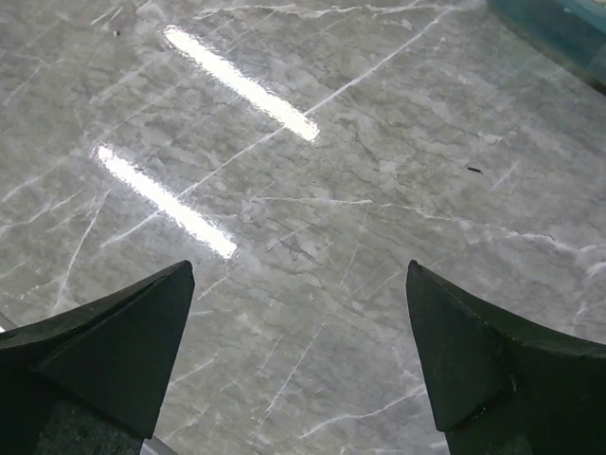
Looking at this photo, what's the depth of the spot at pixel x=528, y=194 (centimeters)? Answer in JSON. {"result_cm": 27.3}
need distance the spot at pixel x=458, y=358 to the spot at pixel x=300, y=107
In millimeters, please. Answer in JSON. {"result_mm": 233}
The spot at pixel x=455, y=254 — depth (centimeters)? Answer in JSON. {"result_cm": 28.1}
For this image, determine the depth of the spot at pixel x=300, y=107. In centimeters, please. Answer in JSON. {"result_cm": 28.7}
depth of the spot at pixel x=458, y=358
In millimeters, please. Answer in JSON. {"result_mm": 96}
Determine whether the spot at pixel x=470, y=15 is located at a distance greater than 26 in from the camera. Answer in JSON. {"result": false}
